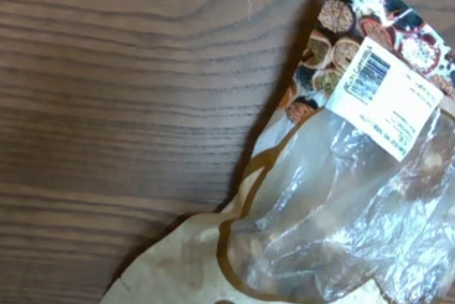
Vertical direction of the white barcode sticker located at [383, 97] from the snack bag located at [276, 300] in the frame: up
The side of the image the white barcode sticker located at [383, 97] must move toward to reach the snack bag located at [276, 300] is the left.
